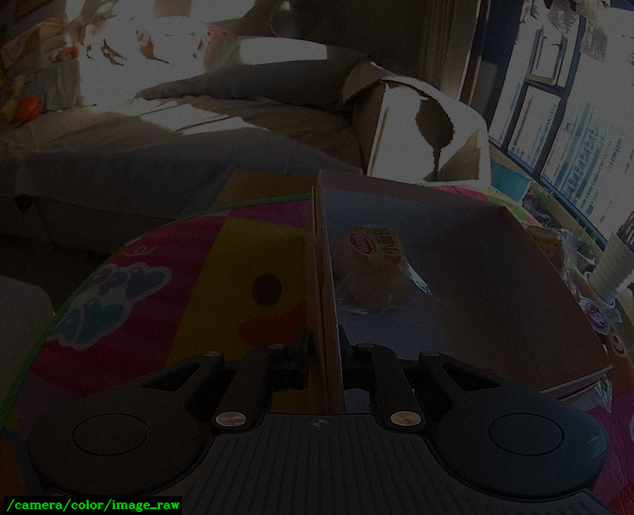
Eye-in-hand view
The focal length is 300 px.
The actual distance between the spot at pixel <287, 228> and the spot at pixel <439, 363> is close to 0.213 m.
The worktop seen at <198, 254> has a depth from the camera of 0.224 m.
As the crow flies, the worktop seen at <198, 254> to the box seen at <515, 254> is 0.271 m.
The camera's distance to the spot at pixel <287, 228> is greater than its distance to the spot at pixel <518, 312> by 0.063 m.
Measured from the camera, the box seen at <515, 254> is 0.221 m away.
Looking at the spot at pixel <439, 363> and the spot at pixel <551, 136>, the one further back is the spot at pixel <551, 136>.
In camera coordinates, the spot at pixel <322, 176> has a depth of 0.216 m.
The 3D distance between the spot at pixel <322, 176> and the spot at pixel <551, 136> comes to 3.051 m.
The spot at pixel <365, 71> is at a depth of 0.783 m.
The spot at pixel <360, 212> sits 0.233 m from the camera.
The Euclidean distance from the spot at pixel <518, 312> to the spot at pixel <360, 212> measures 0.164 m.
